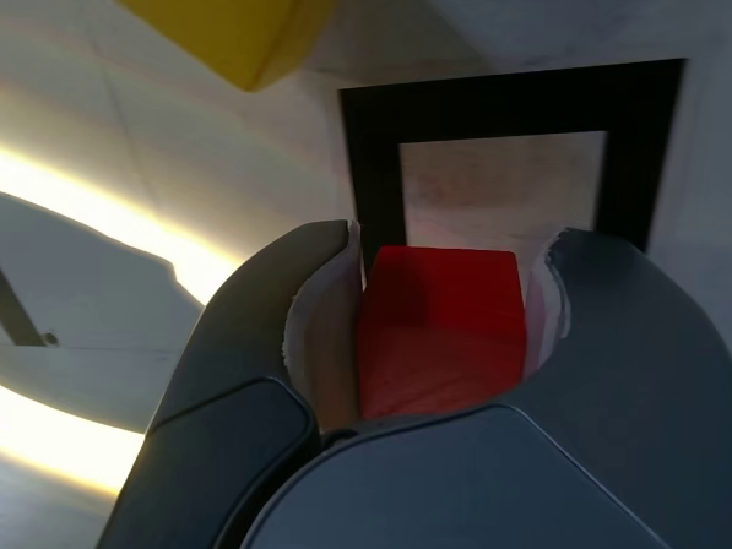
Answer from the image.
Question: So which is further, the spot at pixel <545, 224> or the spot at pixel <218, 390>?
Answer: spot at pixel <545, 224>

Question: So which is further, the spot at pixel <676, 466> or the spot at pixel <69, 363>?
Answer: spot at pixel <69, 363>

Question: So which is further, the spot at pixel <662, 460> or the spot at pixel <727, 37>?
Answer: spot at pixel <727, 37>

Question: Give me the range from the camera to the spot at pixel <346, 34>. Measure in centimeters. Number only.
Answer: 13.9

